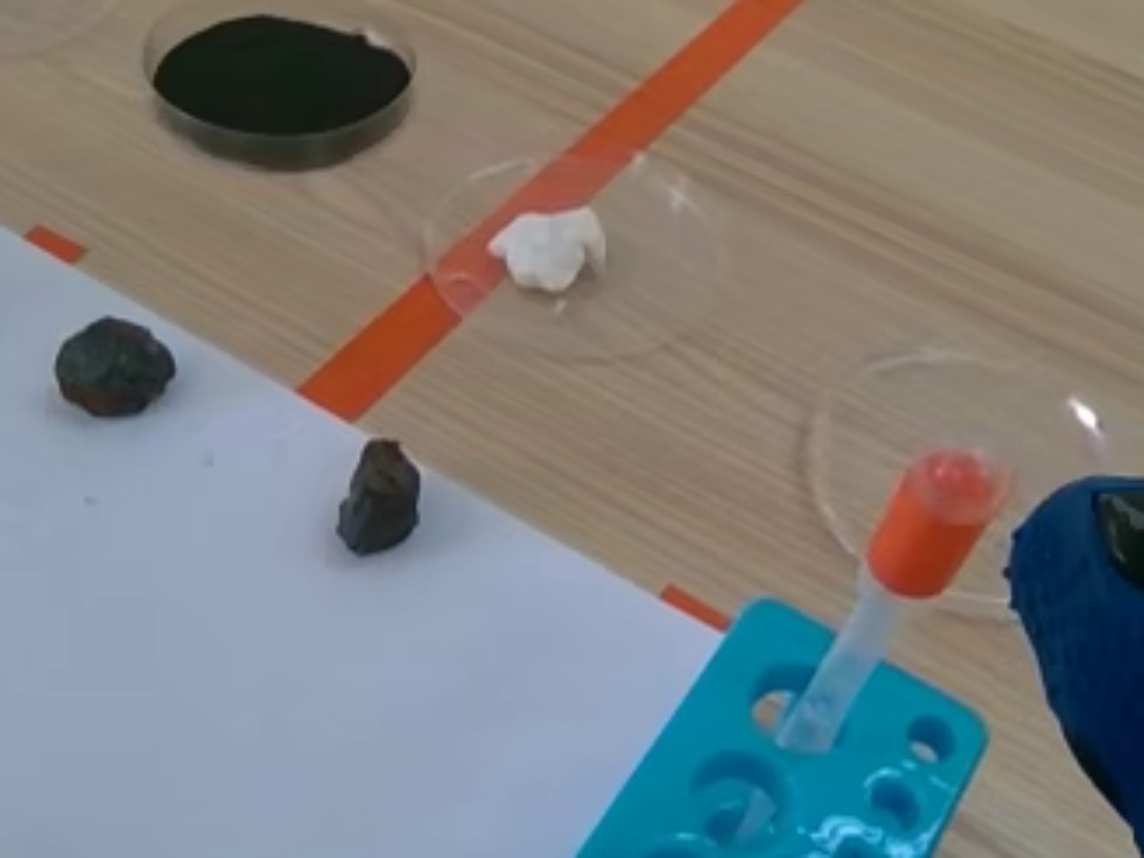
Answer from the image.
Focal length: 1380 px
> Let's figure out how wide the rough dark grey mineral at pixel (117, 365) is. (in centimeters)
2.6 centimeters
